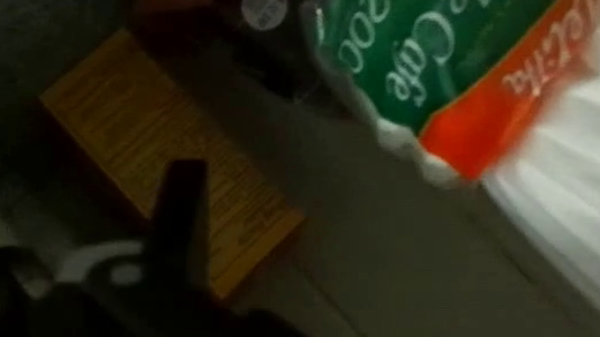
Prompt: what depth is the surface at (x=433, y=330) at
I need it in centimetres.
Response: 39.3

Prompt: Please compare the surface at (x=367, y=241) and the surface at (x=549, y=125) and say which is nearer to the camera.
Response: surface at (x=549, y=125)

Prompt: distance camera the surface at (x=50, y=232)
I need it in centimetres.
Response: 42.4

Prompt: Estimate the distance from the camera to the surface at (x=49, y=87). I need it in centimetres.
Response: 35.8

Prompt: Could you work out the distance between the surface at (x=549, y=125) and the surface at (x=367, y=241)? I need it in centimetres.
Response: 22.8

